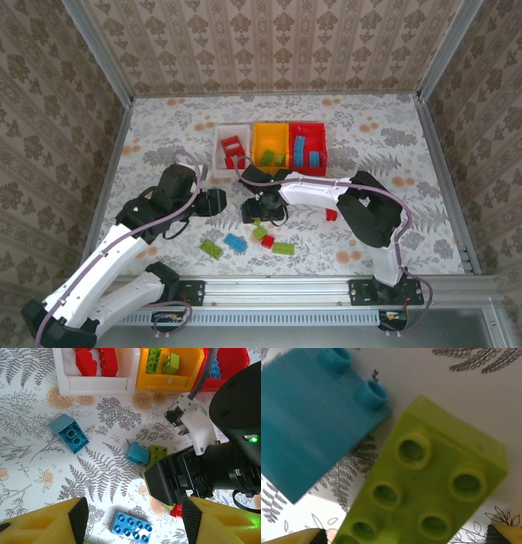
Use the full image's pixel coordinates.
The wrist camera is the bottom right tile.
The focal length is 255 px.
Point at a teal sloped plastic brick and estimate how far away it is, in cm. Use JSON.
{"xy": [298, 415], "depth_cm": 6.6}
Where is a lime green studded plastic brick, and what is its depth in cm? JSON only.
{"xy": [418, 506], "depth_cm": 7.4}
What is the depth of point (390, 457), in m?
0.07
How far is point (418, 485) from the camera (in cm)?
7.1
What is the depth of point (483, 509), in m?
0.09
